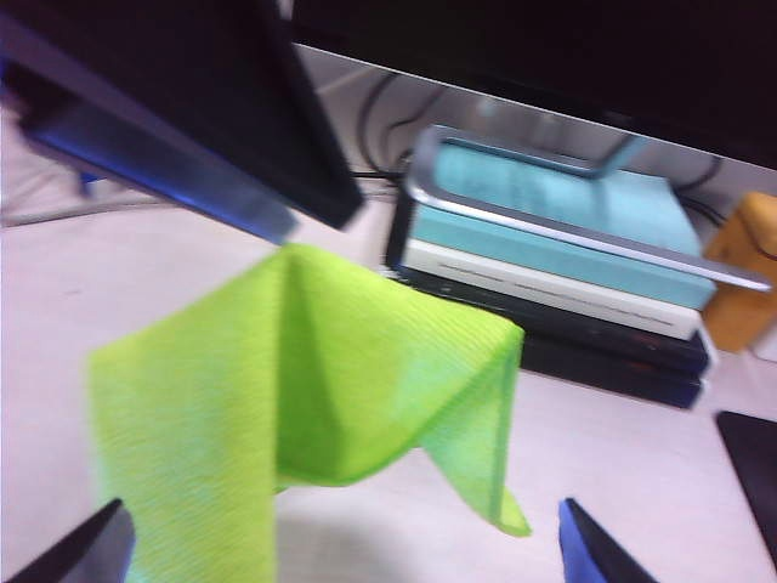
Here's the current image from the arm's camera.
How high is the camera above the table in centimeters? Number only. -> 32.6
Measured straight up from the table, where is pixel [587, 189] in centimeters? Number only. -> 10.0
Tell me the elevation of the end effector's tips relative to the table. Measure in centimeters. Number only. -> 23.6
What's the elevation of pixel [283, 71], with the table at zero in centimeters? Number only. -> 28.1
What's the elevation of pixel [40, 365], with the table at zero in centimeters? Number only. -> 0.0
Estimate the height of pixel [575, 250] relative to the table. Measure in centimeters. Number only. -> 9.6
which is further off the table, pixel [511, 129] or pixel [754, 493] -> pixel [511, 129]
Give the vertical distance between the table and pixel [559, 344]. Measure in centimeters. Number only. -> 2.9
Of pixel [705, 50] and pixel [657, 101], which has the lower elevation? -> pixel [657, 101]
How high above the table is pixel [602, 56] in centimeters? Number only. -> 23.1
